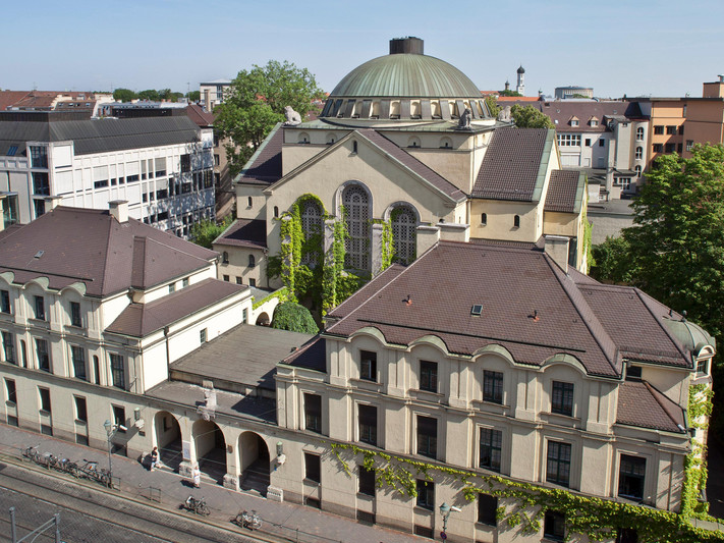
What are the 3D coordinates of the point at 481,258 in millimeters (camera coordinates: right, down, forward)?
(5761, -660, 33793)

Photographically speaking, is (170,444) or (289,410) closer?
(289,410)

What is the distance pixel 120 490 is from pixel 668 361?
2851 cm

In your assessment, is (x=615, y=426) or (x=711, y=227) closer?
(x=615, y=426)

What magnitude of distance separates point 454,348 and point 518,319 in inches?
123

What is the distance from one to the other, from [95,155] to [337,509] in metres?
51.2

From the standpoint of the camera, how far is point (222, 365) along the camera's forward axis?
41.6 m

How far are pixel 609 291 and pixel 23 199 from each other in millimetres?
58228

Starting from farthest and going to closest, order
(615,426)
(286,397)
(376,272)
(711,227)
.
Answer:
1. (376,272)
2. (711,227)
3. (286,397)
4. (615,426)

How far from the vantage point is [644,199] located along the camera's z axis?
5483 centimetres

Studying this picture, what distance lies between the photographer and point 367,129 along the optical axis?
56416 millimetres

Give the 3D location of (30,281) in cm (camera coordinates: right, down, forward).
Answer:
(-1946, 55, 4183)

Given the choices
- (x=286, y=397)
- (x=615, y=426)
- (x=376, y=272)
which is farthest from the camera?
(x=376, y=272)

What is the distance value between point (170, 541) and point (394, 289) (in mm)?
15906

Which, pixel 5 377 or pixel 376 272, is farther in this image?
pixel 376 272

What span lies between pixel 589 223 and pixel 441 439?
43.0m

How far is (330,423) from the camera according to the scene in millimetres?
34673

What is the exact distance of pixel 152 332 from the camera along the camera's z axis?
3970 cm

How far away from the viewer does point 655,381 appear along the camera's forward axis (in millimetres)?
31501

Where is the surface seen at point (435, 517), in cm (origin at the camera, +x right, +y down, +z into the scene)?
(345, 1145, 3353)

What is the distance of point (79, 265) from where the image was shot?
42150 millimetres

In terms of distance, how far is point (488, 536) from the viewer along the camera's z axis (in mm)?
32632

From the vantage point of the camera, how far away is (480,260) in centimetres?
3374
